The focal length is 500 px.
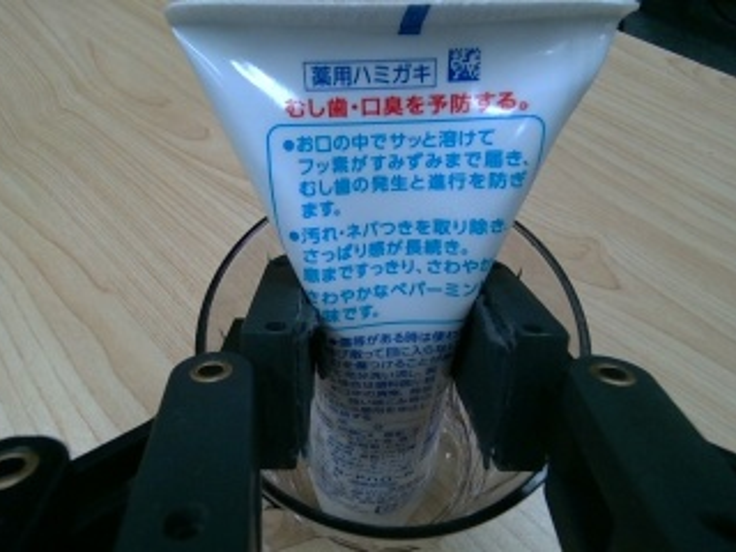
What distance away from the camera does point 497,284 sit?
9.1cm

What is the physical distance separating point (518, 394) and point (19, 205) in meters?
0.273

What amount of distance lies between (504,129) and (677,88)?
0.285 m

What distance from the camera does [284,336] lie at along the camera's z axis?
2.86 inches

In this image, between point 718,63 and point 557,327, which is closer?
point 557,327

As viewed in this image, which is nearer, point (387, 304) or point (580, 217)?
point (387, 304)

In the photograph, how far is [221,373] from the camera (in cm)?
7.0

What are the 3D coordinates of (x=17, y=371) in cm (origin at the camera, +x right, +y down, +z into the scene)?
(-14.6, 4.0, 19.9)

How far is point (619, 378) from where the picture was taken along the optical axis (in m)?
0.073

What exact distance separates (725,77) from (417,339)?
316mm

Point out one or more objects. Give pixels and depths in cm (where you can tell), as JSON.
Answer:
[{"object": "tube", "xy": [396, 208], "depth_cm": 7.5}, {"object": "glass", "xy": [224, 300]}]

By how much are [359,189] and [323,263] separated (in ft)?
0.043

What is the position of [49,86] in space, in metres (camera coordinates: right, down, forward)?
(-0.200, -0.119, 0.302)

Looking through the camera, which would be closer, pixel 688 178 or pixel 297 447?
pixel 297 447

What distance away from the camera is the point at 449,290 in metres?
0.082

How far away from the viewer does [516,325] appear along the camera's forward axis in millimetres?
76

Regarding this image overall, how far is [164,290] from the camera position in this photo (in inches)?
8.69

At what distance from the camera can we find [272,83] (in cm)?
6.6
